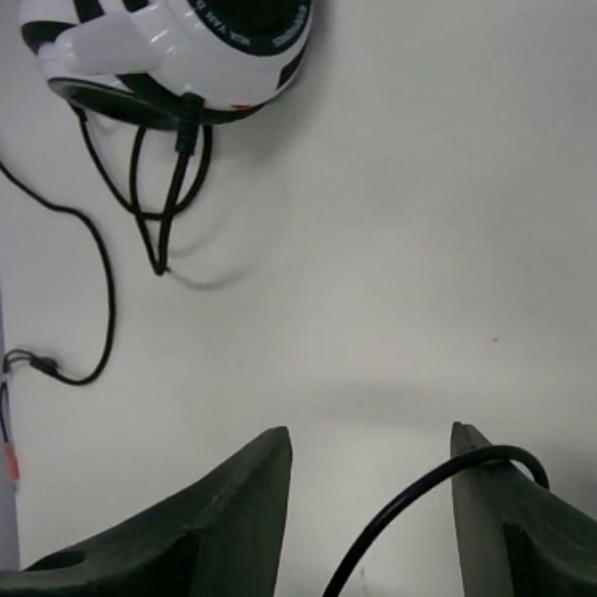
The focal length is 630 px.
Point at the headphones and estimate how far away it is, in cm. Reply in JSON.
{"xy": [125, 42], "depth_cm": 23.5}
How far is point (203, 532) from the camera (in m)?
0.09
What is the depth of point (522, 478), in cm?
10.8
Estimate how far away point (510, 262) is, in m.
0.24
